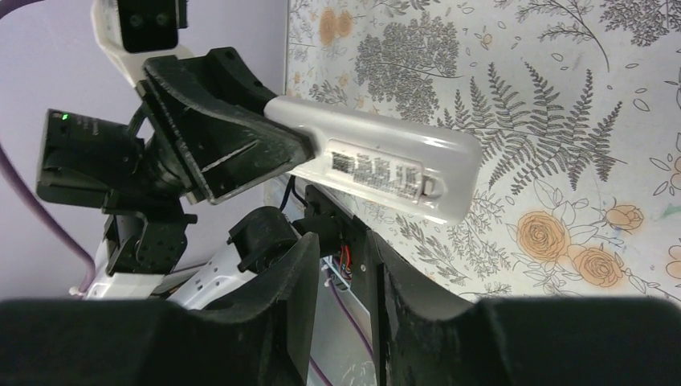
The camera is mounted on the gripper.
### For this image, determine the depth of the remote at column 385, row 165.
177 mm

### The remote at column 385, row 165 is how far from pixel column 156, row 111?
160 mm

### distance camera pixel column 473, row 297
331 mm

